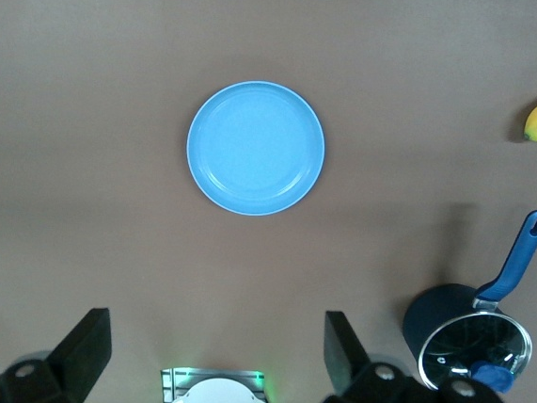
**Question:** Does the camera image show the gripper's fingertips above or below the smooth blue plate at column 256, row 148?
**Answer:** below

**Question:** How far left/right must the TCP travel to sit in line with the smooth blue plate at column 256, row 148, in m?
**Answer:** right 0.031

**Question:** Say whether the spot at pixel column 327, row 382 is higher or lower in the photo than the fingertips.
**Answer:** lower

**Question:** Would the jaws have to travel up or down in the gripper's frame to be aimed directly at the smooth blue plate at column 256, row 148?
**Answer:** up

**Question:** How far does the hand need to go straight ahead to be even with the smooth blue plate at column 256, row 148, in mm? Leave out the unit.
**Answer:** 389

